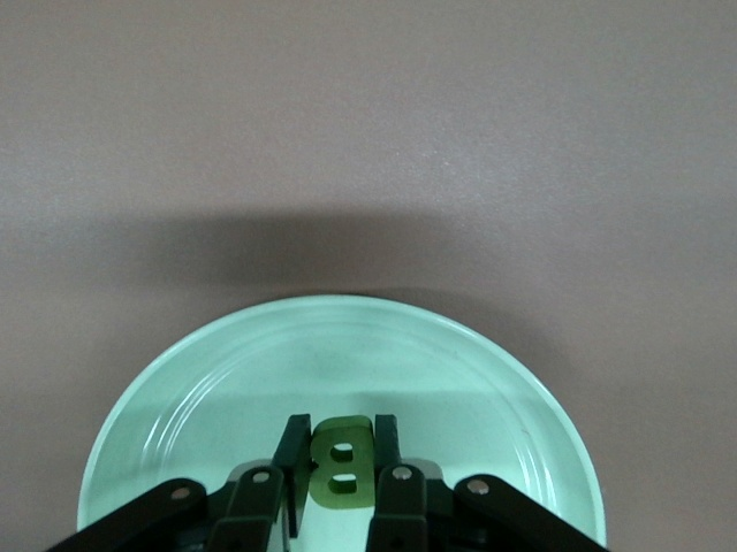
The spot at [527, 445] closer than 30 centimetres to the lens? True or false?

True.

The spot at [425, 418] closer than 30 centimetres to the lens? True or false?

True.

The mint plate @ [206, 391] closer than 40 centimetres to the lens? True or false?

True.

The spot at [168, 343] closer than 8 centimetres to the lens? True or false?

False.

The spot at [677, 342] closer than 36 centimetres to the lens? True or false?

True.

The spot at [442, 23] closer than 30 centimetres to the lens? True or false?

True.

